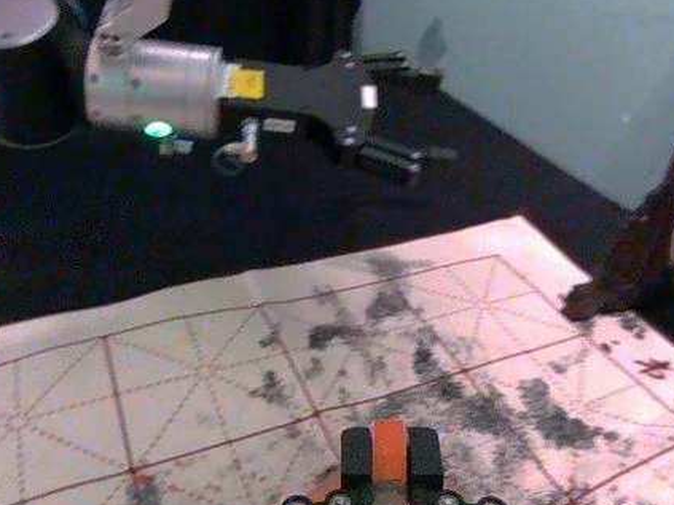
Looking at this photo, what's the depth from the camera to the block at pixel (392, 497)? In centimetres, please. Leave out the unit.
15.1

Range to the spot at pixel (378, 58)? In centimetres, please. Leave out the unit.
42.4

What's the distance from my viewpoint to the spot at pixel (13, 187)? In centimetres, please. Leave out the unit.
52.8

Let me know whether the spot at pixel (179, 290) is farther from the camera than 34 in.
no

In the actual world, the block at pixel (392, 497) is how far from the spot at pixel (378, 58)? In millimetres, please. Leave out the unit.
334

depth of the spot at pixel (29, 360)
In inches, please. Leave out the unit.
14.6

